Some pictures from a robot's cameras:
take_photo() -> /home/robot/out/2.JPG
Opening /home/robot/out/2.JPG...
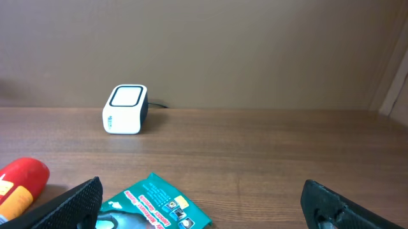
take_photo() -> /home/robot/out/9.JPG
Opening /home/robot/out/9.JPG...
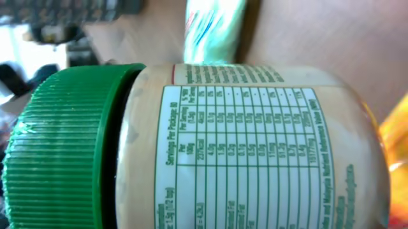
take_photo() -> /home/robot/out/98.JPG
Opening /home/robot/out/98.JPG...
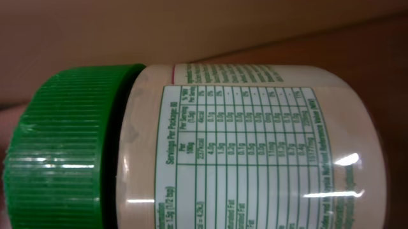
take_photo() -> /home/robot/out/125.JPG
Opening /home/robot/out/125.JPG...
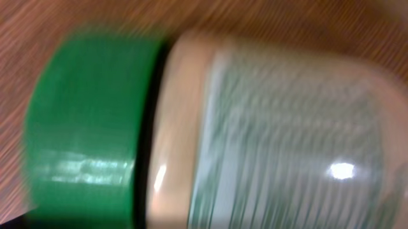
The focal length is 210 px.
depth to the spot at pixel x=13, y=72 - 11 cm.
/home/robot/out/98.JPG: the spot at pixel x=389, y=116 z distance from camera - 26 cm.
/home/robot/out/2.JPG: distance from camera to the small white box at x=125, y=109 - 48 cm.
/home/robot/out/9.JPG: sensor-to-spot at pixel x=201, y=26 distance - 21 cm.
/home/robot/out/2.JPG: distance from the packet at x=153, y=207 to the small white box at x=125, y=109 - 27 cm.
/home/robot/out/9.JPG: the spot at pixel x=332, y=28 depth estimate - 15 cm.
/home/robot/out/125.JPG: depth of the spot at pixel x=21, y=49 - 11 cm.
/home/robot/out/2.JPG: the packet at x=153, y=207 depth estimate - 28 cm.
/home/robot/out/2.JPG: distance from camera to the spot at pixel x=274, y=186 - 35 cm.
